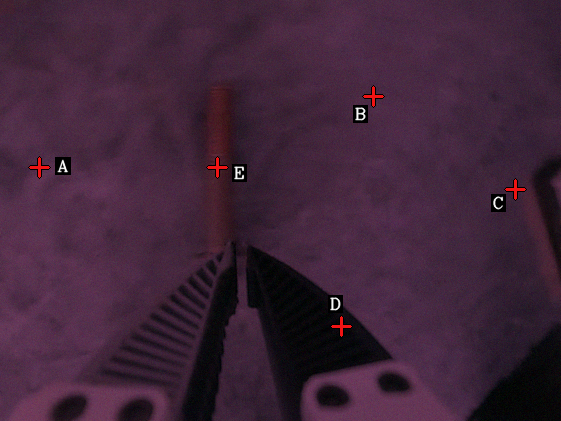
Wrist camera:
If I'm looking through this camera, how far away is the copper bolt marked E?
15.0 cm
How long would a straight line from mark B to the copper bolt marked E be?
6.3 cm
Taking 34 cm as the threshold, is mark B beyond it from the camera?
No
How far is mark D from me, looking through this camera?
9.2 cm
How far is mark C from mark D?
10.1 cm
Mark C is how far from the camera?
15.0 cm
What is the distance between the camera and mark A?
15.6 cm
